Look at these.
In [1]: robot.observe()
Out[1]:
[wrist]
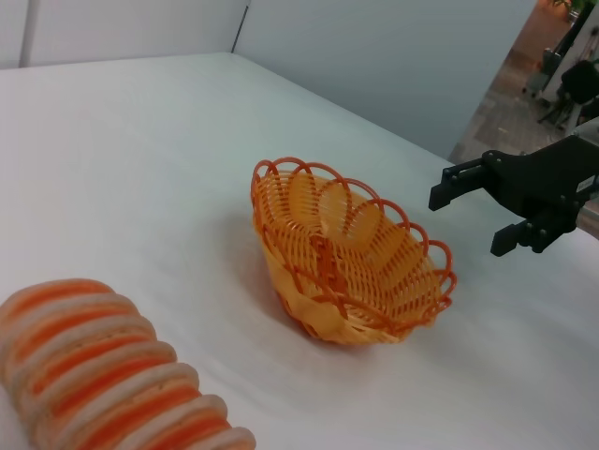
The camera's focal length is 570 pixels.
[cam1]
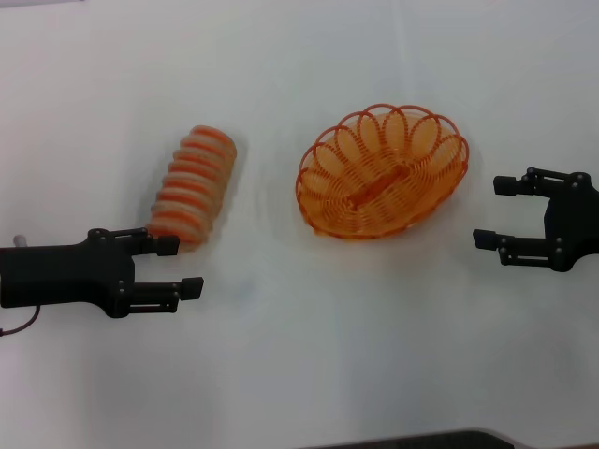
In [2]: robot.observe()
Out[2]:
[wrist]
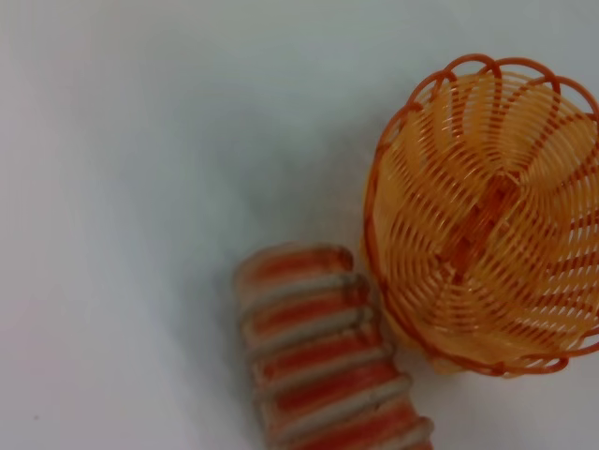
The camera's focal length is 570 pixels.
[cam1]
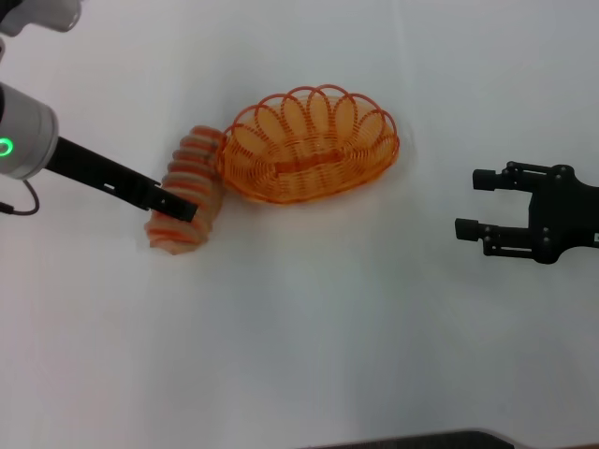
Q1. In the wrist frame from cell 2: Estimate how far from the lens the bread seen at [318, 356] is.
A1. The camera is 20.9 cm from the bread seen at [318, 356].

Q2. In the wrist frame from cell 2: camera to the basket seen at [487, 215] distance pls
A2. Somewhere near 28.9 cm.

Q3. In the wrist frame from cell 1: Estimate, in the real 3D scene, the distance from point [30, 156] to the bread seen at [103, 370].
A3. My estimate is 23.1 cm.

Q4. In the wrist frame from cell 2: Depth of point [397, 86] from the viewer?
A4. About 33.4 cm.

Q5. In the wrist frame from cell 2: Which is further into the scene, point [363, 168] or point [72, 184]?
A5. I think point [363, 168].

